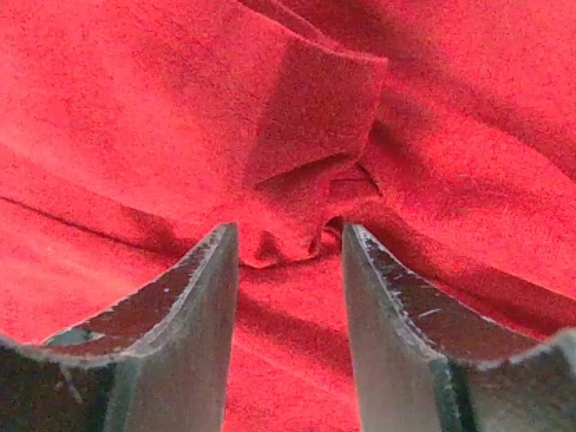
- measured distance the red t-shirt located at [508, 47] to the surface at [424, 233] (inches): 2.4
- camera depth of the red t-shirt located at [508, 47] (inches): 6.4
- the surface at [424, 233] depth value (inches): 6.9
- viewer distance to the surface at [544, 205] (inches): 6.5
